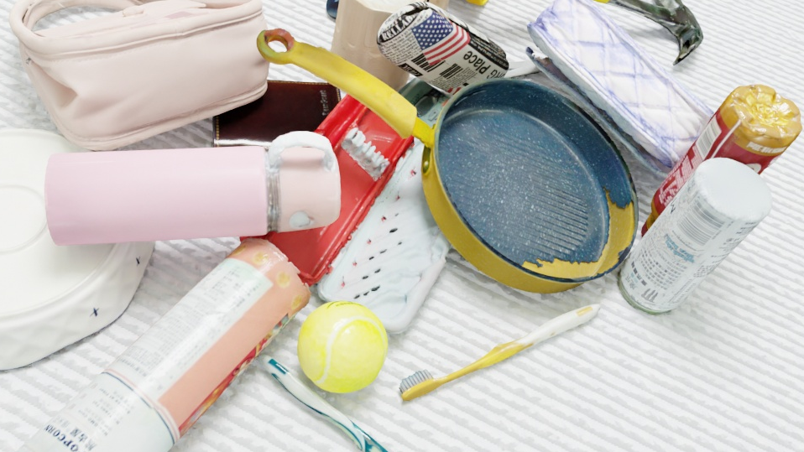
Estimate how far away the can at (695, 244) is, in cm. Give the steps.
Edges: (752, 170), (628, 301)
Actual span parallel to the image plane ~ 14.3 cm
Apparent span = sqrt((752 - 628)**2 + (301 - 170)**2) = 180 px
Focal length ~ 770 px
Depth = focal length * actual span / apparent span = 770 * 14.3 / 180 = 61.2 cm
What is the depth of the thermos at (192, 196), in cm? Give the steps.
Edges: (45, 205), (340, 177)
Actual span parallel to the image plane ~ 20.9 cm
Apparent span = sqrt((340 - 45)**2 + (205 - 177)**2) = 296 px
Depth = focal length * actual span / apparent span = 770 * 20.9 / 296 = 54.4 cm
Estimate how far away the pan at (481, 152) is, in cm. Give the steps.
Edges: (277, 29), (542, 292)
Actual span parallel to the image plane ~ 30.4 cm
Apparent span = sqrt((542 - 277)**2 + (292 - 29)**2) = 373 px
Depth = focal length * actual span / apparent span = 770 * 30.4 / 373 = 62.8 cm
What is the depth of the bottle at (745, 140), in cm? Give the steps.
Edges: (781, 96), (643, 235)
Actual span parallel to the image plane ~ 16.1 cm
Apparent span = sqrt((781 - 643)**2 + (235 - 96)**2) = 196 px
Depth = focal length * actual span / apparent span = 770 * 16.1 / 196 = 63.3 cm
